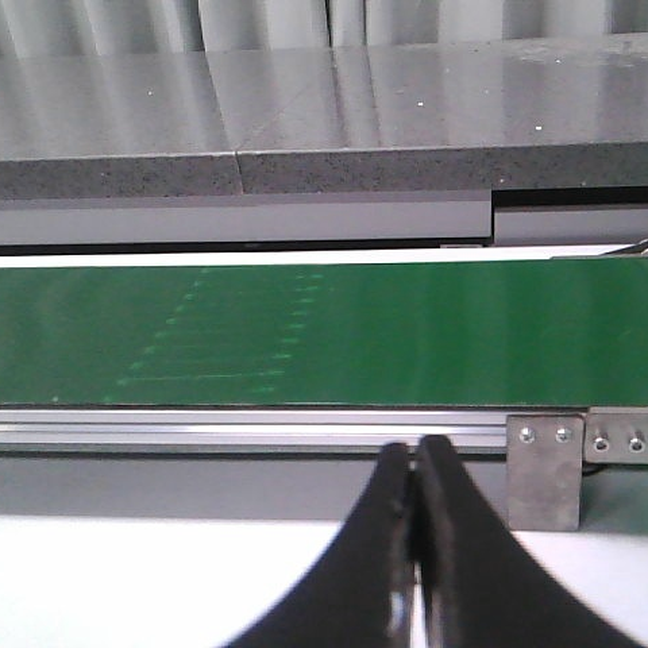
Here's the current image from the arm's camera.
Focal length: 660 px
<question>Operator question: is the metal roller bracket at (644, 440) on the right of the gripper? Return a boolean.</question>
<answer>true</answer>
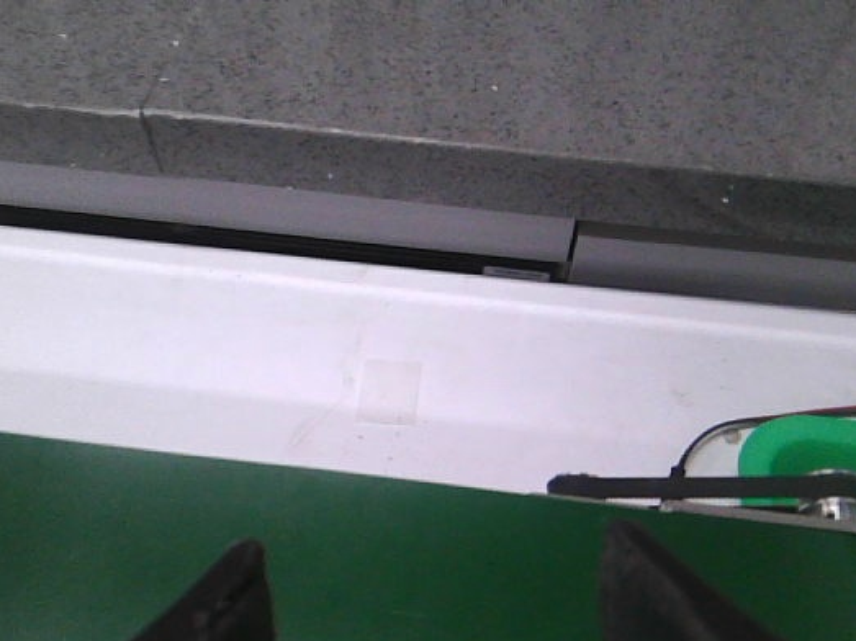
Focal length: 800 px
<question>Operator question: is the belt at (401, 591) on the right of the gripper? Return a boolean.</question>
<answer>false</answer>
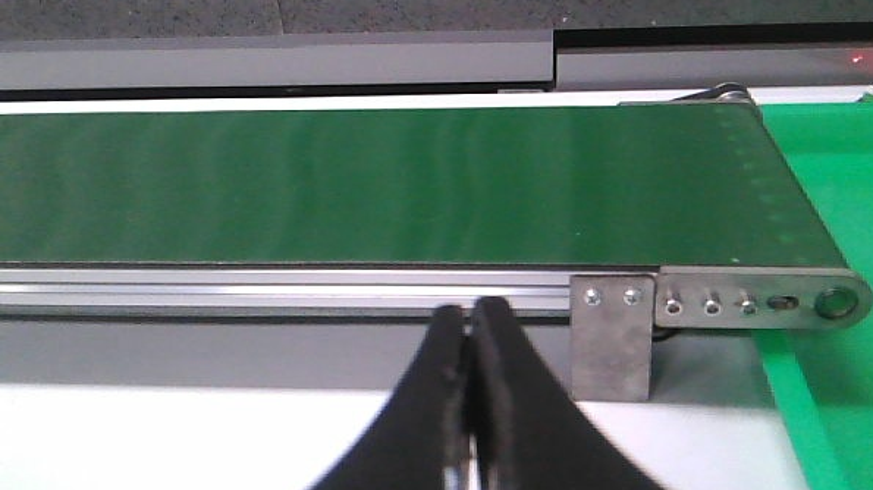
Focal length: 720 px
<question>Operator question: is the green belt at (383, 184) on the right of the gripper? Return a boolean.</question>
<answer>false</answer>
